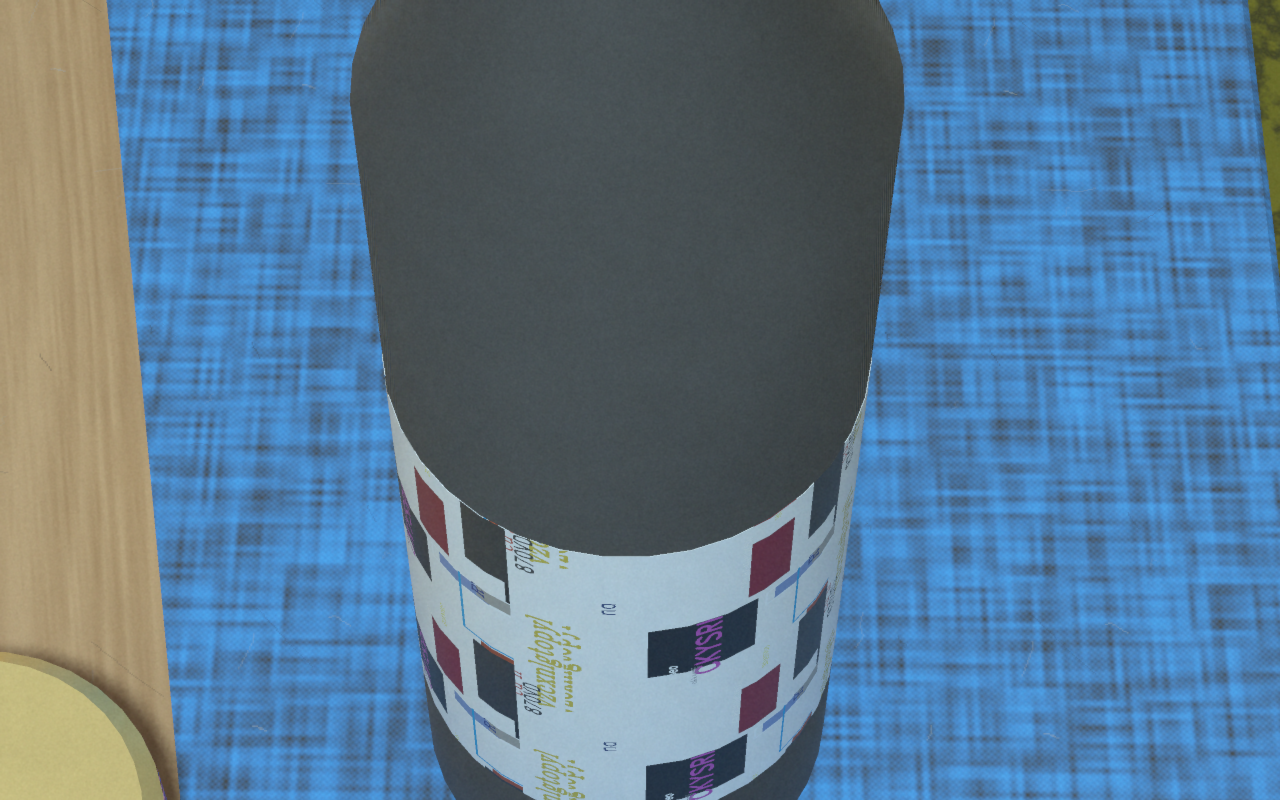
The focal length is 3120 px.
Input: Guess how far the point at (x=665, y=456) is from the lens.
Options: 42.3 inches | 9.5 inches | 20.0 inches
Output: 20.0 inches
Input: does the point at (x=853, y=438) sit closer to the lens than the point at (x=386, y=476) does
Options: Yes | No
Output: Yes
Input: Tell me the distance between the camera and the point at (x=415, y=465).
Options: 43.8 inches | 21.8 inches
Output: 21.8 inches
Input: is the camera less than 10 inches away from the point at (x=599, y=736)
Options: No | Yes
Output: No
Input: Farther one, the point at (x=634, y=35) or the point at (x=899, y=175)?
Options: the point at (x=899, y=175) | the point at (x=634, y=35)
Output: the point at (x=899, y=175)
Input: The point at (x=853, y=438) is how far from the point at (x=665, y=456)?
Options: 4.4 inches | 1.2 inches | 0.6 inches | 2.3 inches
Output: 2.3 inches
